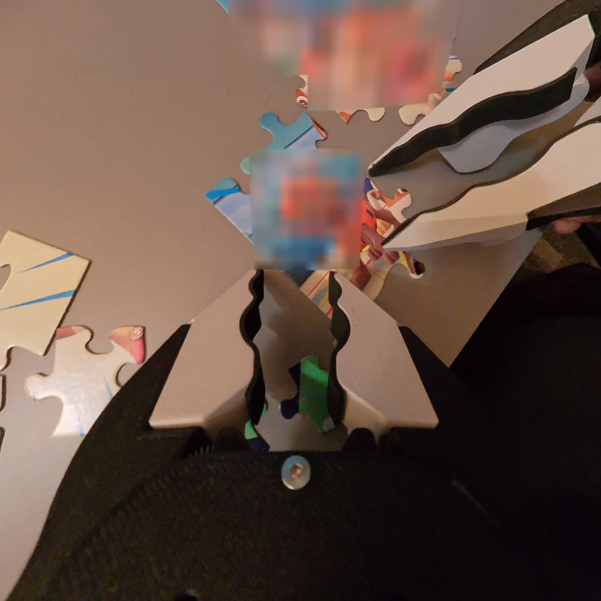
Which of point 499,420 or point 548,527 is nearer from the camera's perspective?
point 548,527

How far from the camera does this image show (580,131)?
9.9 centimetres

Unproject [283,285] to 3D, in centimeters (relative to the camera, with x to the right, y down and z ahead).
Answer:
(-1.1, -0.9, 15.8)

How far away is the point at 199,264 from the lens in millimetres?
152

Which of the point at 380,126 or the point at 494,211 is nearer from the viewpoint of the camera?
the point at 494,211

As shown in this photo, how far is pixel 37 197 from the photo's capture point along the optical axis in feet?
0.466

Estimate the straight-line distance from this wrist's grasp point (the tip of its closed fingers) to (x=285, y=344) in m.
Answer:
0.043

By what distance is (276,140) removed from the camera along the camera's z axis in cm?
16.4

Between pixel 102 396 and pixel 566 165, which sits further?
pixel 102 396

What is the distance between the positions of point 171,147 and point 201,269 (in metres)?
0.078

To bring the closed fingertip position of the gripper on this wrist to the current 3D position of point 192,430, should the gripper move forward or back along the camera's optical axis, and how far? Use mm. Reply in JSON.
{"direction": "back", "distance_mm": 91}

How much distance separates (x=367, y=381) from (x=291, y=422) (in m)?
0.096

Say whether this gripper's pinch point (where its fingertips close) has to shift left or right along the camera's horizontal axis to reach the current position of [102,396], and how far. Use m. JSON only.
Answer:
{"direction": "left", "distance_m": 0.109}

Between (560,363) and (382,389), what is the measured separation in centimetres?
16.6

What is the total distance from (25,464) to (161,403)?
0.138 m

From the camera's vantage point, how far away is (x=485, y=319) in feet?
0.630

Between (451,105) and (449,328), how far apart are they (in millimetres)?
130

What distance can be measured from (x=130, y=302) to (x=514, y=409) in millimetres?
238

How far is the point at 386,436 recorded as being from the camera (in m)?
0.064

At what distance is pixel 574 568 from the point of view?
11.1 cm

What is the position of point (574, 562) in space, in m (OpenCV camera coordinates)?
(0.121, 0.116, 0.112)

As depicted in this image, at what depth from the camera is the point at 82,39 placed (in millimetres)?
151

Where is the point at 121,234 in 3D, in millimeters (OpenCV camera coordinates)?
(-104, -38, 147)

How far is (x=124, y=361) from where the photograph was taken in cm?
14.2

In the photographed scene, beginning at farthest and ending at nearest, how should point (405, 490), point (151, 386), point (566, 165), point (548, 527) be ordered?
point (548, 527)
point (566, 165)
point (151, 386)
point (405, 490)

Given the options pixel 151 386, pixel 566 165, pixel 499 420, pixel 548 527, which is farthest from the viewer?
pixel 499 420

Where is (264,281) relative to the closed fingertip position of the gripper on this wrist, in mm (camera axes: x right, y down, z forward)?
(-22, 3, 4)
